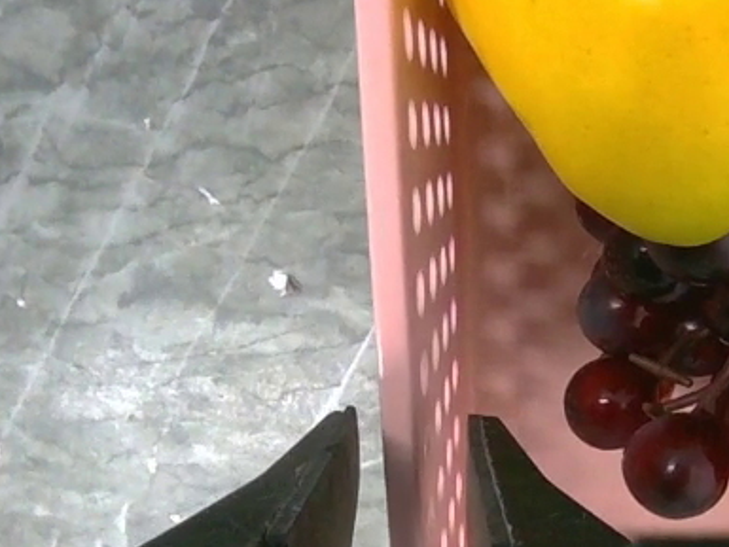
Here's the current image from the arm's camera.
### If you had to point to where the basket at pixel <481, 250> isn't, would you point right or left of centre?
Left

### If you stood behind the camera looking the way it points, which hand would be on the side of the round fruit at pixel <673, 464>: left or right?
Right

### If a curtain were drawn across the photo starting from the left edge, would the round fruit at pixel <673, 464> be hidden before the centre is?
No

